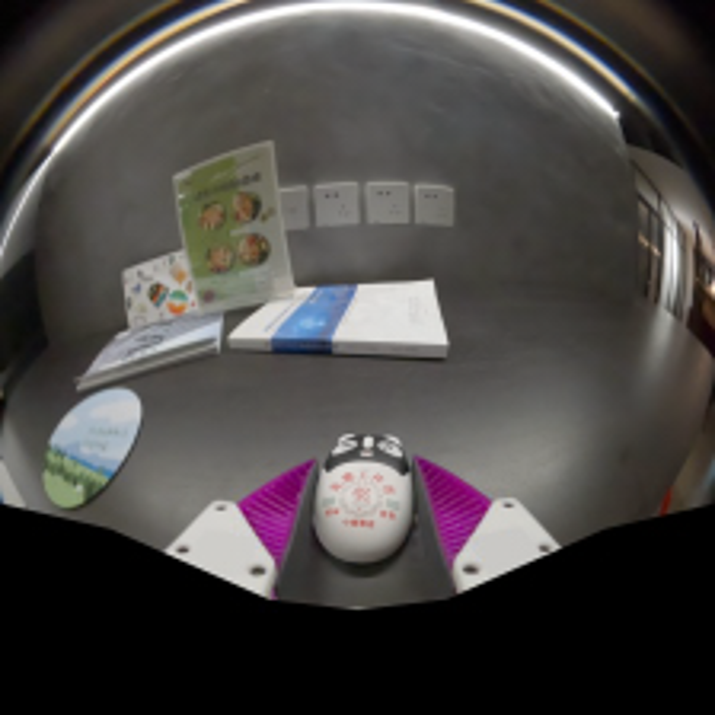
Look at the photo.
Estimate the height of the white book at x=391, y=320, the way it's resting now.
32 mm
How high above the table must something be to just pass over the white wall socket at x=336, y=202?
232 mm
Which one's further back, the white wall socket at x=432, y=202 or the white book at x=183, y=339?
the white wall socket
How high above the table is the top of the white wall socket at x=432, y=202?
229 mm
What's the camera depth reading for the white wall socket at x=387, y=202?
506 mm
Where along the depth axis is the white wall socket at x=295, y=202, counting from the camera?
489 mm
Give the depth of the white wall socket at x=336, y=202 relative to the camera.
498 mm
